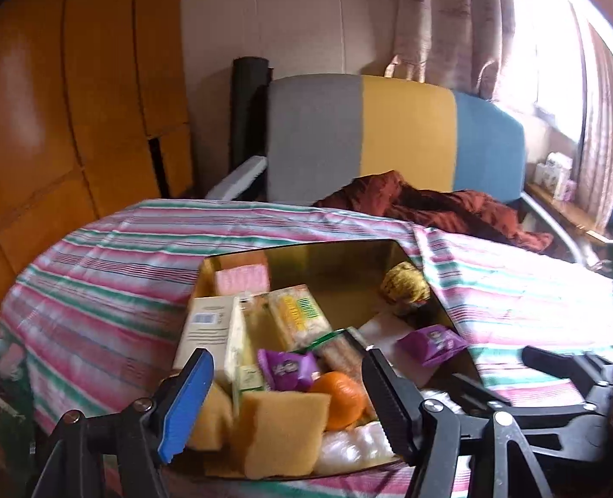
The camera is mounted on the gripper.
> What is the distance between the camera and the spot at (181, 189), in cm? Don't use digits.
one hundred seventeen centimetres
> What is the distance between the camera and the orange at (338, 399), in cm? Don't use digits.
seventeen centimetres
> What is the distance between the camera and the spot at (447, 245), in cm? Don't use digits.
forty-four centimetres
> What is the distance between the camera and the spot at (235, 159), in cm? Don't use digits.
one hundred nine centimetres
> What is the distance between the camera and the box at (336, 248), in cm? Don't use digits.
thirty-six centimetres
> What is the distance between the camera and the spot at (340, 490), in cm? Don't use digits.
fourteen centimetres
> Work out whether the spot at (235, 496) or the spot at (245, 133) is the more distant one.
the spot at (245, 133)
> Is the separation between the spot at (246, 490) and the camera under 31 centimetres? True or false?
true
